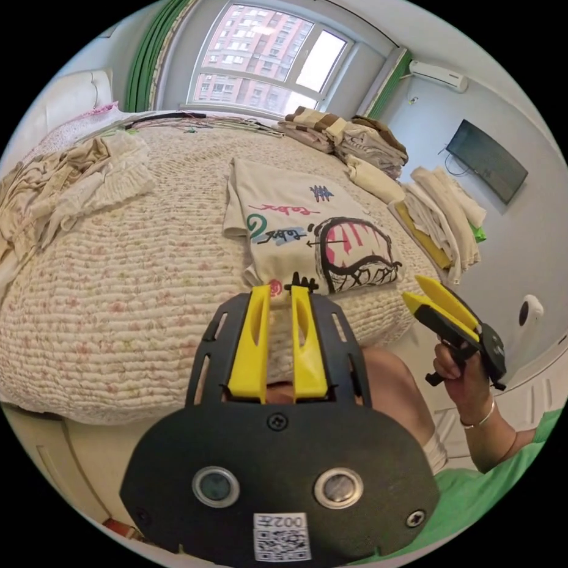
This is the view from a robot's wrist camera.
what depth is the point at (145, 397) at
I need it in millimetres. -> 106
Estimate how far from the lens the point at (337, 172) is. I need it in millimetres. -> 590
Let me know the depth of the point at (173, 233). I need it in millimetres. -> 178
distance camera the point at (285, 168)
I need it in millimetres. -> 413
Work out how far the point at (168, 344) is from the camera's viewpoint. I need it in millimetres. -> 120
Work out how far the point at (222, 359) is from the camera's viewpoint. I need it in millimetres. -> 69
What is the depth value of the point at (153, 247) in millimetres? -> 159
